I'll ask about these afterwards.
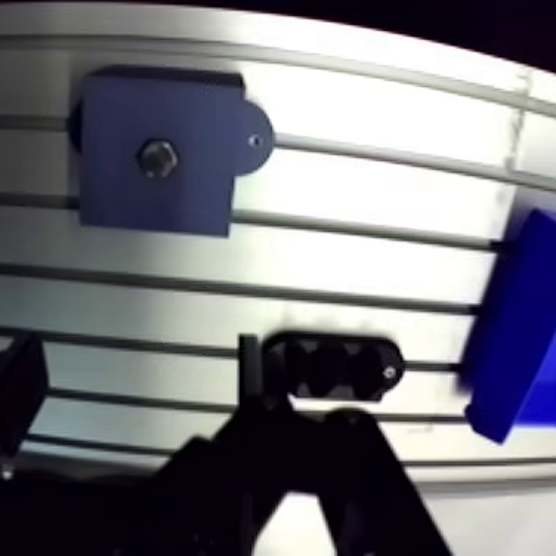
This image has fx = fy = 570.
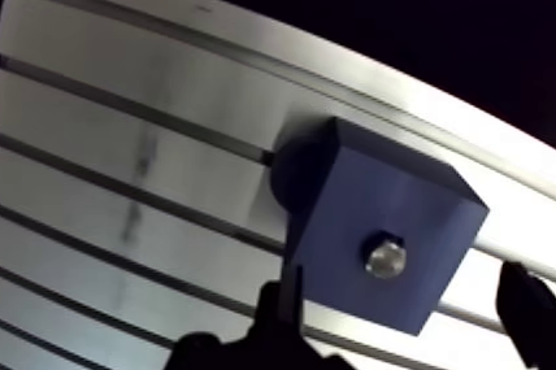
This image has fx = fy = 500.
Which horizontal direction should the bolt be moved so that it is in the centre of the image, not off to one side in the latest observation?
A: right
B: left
B
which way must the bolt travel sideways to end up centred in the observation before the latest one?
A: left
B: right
B
